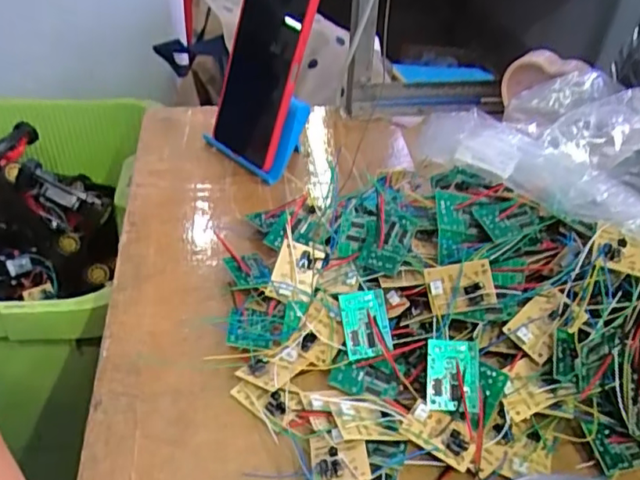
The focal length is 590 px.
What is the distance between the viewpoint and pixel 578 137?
0.418 m

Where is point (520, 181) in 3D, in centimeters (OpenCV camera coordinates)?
(13.6, -4.0, 39.7)

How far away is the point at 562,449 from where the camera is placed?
343mm

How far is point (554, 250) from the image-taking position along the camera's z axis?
37.4 cm

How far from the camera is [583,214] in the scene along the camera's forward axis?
37.3 cm

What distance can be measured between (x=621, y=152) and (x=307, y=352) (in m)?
0.265

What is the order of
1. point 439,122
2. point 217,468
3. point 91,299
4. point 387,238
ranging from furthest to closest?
point 91,299 → point 439,122 → point 387,238 → point 217,468

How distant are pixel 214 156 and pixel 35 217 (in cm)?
24.3

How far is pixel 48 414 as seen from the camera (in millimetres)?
565

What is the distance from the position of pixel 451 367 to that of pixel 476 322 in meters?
0.038

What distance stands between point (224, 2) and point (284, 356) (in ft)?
1.829

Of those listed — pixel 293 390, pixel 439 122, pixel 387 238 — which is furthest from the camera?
pixel 439 122

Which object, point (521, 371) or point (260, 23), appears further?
point (260, 23)

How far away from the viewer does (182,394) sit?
0.352m

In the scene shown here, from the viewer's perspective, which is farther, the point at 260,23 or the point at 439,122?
the point at 260,23

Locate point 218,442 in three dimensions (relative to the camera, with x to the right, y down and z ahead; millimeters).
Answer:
(-57, 114, 330)

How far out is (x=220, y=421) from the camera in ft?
1.118

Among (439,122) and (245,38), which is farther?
(245,38)

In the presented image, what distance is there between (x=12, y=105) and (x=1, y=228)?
7.86 inches

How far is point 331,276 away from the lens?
1.307 ft

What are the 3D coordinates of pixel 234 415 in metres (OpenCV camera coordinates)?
(-0.051, 0.104, 0.346)

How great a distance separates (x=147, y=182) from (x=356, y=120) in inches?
9.15

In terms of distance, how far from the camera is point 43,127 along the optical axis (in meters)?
0.794
